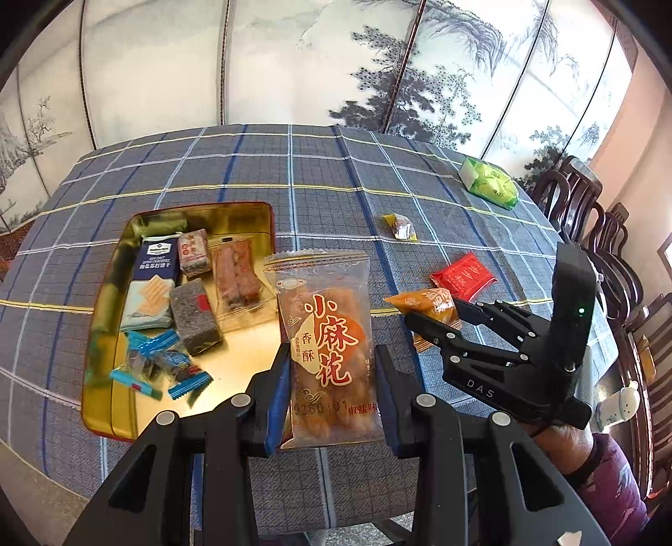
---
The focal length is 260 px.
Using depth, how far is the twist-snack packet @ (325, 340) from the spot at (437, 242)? around 30.6 centimetres
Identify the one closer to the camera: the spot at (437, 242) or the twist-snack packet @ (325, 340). the twist-snack packet @ (325, 340)
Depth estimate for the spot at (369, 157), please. around 48.4 centimetres
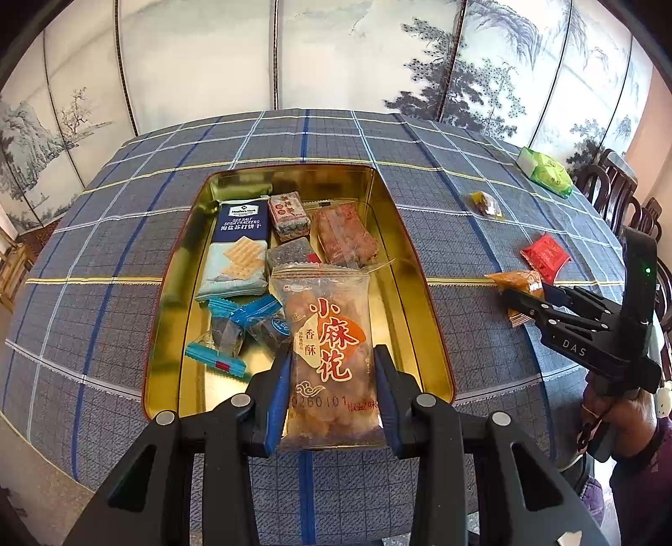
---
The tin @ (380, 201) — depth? around 23.9 centimetres
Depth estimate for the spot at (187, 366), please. around 16.5 centimetres
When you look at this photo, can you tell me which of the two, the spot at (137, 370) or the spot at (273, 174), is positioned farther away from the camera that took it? the spot at (273, 174)
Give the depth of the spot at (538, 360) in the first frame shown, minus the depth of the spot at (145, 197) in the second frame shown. -14.6 centimetres
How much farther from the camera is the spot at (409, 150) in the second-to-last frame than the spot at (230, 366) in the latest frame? 40.2 centimetres
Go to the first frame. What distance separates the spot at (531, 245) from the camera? around 43.4 centimetres
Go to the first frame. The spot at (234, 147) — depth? around 42.9 centimetres
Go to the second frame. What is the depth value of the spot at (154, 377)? around 12.0 centimetres
